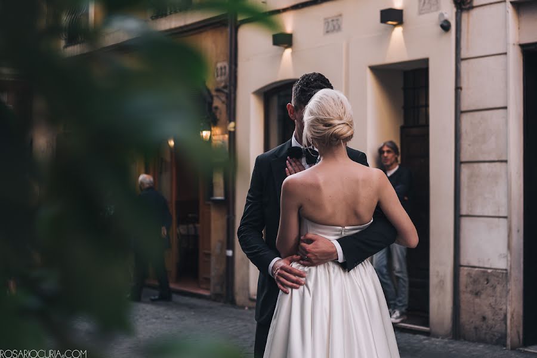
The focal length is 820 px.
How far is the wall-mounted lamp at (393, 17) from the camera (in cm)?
925.0
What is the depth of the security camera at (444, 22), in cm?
875.0
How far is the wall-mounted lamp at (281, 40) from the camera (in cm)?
1087.5
